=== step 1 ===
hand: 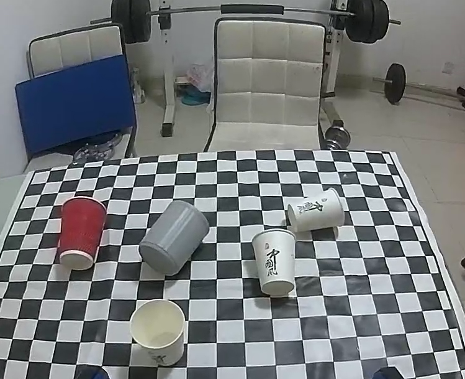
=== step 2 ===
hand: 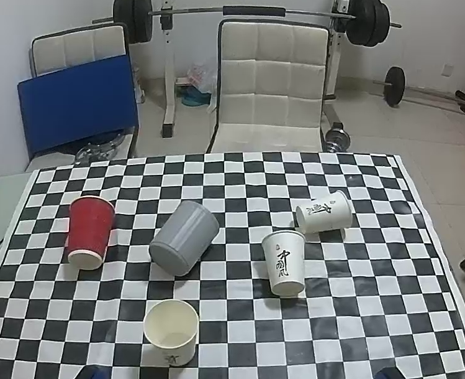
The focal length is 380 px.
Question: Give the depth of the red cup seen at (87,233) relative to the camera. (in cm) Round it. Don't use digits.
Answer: sixty-three centimetres

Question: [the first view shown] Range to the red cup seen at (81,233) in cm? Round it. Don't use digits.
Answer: sixty-three centimetres

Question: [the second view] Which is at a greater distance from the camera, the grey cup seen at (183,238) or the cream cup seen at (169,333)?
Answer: the grey cup

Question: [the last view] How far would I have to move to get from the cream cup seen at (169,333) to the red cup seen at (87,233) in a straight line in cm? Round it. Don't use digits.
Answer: twenty-five centimetres

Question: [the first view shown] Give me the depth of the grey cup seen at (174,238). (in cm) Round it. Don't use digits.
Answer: sixty-one centimetres

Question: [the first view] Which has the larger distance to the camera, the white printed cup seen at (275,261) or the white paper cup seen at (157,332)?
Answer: the white printed cup

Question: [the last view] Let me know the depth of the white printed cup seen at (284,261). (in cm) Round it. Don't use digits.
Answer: fifty-nine centimetres

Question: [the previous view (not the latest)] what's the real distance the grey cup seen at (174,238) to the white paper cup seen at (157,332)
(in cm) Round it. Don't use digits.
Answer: seventeen centimetres

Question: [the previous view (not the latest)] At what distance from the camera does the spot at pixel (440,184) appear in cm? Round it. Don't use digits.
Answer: one hundred ninety-seven centimetres

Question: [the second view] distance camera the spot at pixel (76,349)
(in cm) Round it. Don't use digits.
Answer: fifty-three centimetres

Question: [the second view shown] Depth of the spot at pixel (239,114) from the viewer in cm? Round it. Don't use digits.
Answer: one hundred fifty-one centimetres

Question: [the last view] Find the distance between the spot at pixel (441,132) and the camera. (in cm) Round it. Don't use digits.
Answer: two hundred forty-three centimetres

